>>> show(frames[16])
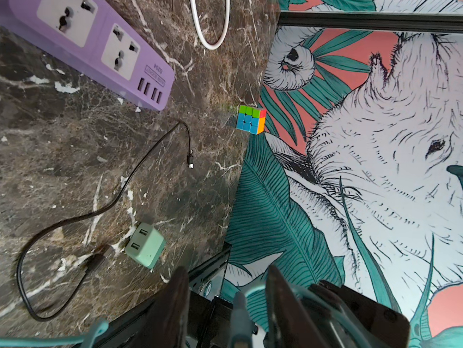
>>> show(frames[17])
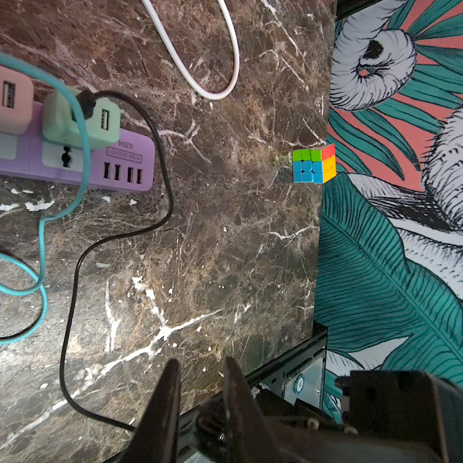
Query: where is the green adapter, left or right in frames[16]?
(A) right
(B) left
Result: B
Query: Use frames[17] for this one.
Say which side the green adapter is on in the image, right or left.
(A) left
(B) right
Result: A
